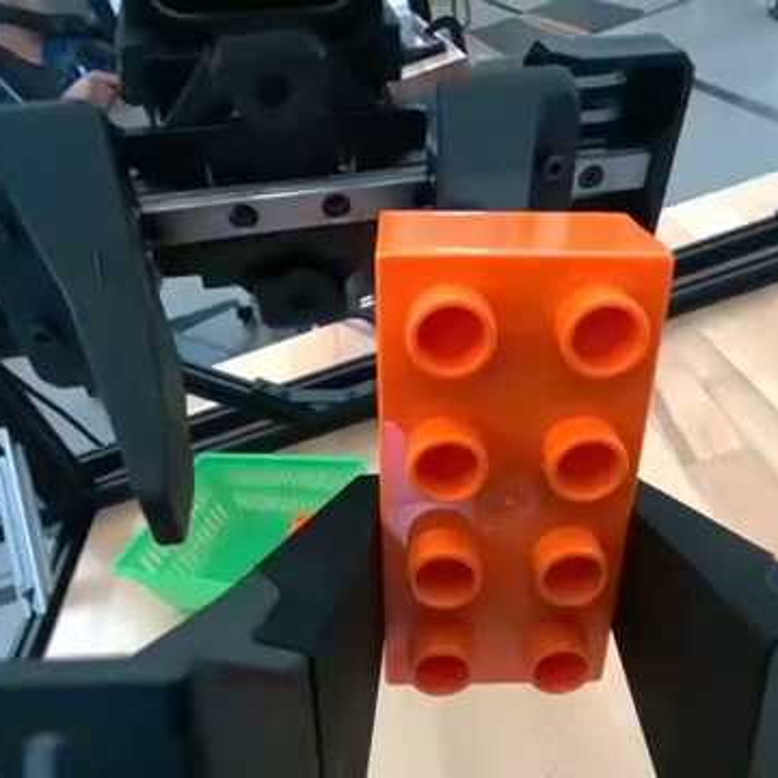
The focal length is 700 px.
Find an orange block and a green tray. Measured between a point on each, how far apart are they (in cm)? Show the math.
Orange block: pixel (519, 294), depth ~ 7.4 cm
Green tray: pixel (256, 487), depth ~ 51.5 cm
Difference across the image ~ 16.5 cm
Depth difference = 51.5 - 7.4 = 44.1 cm
Straight-line distance = sqrt(difference across the image**2 + depth difference**2) = sqrt(16.5**2 + 44.1**2) = 47.1 cm
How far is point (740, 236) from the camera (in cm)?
61.5
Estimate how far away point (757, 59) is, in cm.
337.1
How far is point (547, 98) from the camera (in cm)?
14.5
